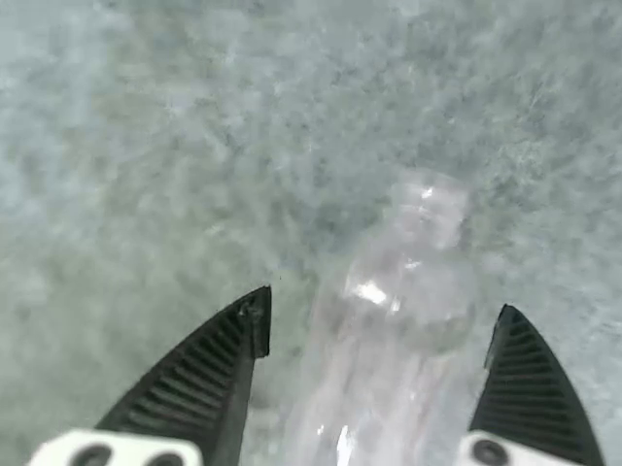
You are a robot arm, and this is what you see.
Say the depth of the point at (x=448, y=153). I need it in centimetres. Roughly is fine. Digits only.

13

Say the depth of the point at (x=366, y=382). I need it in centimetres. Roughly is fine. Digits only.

15

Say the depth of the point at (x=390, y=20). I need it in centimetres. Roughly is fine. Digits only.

12

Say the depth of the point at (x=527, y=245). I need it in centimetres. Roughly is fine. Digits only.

14

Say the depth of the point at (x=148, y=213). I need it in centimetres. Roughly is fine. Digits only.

13

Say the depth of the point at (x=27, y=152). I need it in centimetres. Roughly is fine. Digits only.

13

